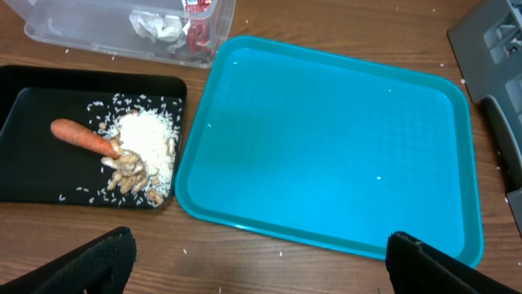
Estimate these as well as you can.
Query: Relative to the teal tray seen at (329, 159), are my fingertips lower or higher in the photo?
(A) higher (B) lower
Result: (B)
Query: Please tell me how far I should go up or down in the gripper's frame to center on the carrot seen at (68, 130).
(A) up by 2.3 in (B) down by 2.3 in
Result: (B)
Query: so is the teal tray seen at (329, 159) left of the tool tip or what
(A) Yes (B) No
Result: (B)
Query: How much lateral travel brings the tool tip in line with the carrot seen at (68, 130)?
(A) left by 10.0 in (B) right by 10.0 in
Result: (A)
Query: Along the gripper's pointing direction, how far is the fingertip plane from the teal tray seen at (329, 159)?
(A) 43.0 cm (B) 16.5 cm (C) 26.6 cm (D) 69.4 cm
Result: (C)
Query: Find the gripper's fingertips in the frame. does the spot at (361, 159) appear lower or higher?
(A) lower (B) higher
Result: (B)
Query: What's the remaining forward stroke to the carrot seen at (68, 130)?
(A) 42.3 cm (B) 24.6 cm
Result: (B)
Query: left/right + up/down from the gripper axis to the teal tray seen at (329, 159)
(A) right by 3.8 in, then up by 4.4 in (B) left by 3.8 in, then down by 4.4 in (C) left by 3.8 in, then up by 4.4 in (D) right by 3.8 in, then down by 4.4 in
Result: (D)
